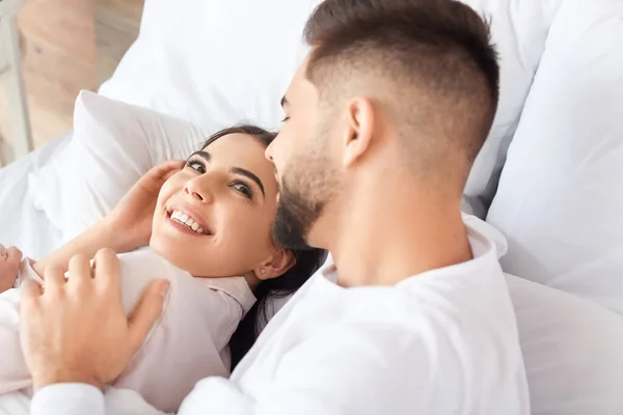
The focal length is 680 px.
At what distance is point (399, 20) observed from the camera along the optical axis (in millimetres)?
782

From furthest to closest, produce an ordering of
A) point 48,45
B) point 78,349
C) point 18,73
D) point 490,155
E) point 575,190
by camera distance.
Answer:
point 48,45, point 18,73, point 490,155, point 575,190, point 78,349

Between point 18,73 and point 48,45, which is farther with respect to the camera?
point 48,45

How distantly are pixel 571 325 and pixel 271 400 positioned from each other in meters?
0.48

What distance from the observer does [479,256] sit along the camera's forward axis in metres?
0.82

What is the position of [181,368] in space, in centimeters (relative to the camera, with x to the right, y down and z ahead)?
(-19, 24, 100)

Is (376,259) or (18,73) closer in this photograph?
(376,259)

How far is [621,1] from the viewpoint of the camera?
1083mm

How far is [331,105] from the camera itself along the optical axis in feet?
2.65

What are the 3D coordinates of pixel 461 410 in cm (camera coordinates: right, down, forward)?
(16, 22, 72)

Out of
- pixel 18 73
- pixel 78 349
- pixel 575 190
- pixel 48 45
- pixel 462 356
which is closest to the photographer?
pixel 462 356

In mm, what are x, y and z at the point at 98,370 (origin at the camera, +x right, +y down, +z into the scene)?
(-280, 214, 885)

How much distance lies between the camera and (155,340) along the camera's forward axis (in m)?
0.97

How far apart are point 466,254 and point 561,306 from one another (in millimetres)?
257

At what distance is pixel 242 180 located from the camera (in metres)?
1.16

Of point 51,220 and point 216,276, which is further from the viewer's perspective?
point 51,220

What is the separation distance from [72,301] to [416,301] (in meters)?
0.47

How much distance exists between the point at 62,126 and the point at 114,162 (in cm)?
112

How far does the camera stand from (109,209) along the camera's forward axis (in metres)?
1.38

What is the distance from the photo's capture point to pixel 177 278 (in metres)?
1.03

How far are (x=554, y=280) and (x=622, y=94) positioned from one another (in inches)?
11.8

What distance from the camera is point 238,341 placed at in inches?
49.0

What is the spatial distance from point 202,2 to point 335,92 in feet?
2.80
